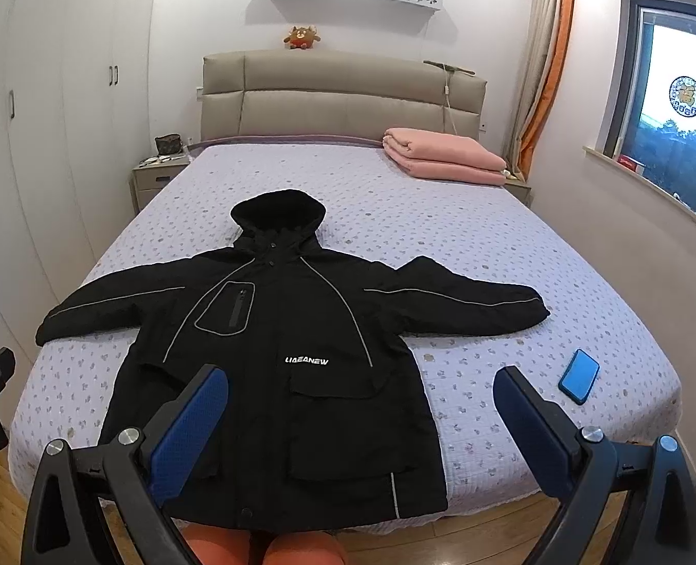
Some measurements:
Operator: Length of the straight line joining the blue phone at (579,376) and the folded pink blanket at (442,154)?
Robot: 131.1cm
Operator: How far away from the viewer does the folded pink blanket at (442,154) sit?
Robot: 150.8cm
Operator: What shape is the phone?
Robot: Rectangular with rounded corners
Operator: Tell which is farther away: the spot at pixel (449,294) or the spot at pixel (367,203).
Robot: the spot at pixel (367,203)
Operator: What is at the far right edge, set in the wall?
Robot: A window
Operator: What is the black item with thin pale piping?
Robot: It is a hooded jacket laid out flat.
